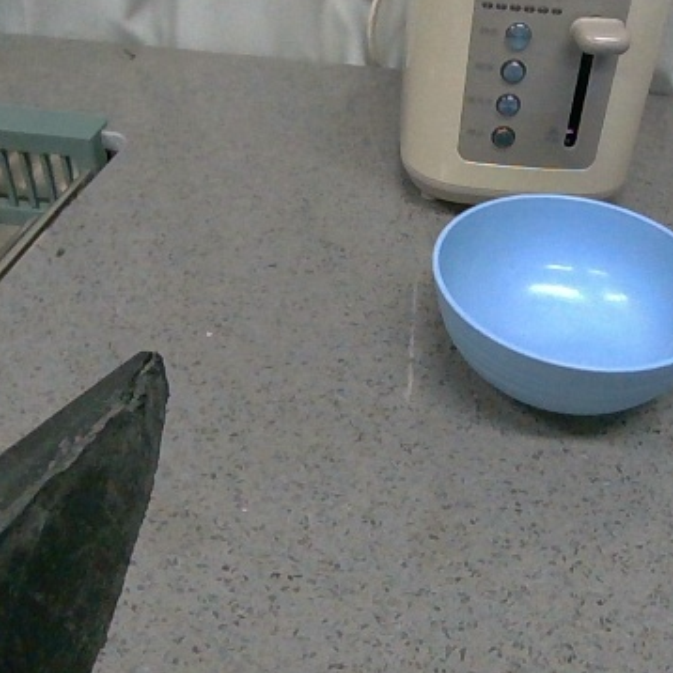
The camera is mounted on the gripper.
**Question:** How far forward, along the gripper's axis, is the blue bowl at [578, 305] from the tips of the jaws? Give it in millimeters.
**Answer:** 261 mm

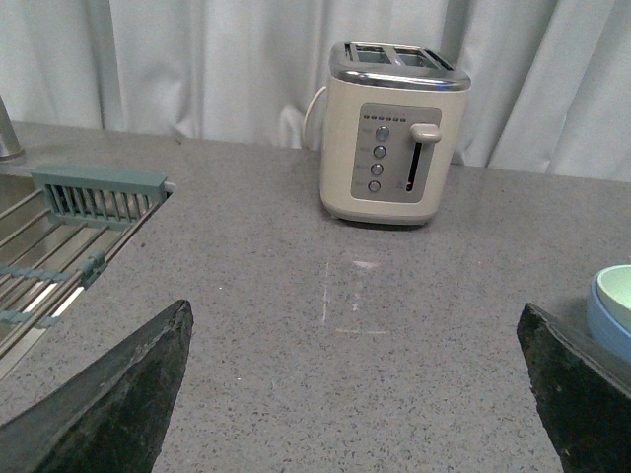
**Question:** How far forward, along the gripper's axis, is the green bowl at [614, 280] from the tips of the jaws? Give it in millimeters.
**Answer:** 222 mm

